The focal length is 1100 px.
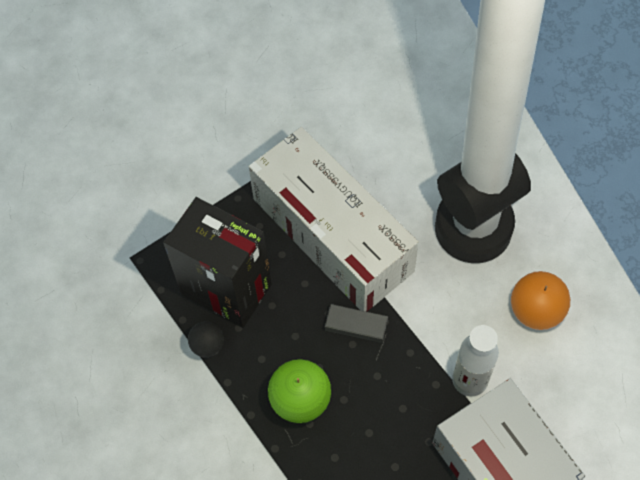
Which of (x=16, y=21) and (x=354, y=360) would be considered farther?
(x=16, y=21)

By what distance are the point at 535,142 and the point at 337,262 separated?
34.1 cm

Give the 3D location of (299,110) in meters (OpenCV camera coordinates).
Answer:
(-0.028, -0.174, 1.471)

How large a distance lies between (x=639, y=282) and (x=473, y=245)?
101.9cm

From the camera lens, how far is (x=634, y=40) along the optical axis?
8.207 feet

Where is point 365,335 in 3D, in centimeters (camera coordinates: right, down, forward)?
(5.5, 11.4, 131.3)

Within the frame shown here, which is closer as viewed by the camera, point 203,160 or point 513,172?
point 513,172

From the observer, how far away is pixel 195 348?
4.234 ft

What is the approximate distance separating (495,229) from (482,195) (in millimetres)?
118

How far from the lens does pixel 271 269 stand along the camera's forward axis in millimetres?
1368

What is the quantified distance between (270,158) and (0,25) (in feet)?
1.594

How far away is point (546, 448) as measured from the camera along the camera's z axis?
118.8cm

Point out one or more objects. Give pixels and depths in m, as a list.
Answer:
- bottle (476, 361): 1.195 m

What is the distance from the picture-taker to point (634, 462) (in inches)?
49.45

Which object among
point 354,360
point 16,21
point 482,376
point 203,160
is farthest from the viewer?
point 16,21

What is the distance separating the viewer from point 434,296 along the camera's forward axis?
135.0 centimetres

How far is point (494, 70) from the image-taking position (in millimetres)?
1045

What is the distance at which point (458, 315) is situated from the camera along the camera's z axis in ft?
4.392
